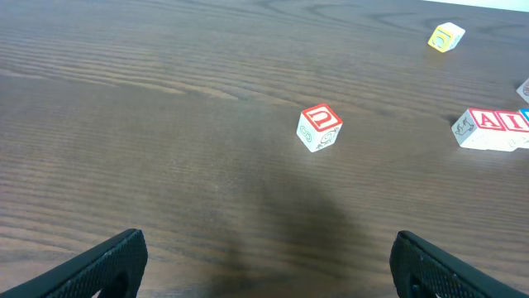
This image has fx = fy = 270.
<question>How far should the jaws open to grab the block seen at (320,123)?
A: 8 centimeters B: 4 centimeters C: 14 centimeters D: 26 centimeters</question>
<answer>B</answer>
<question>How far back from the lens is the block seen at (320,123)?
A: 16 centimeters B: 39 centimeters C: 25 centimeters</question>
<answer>C</answer>
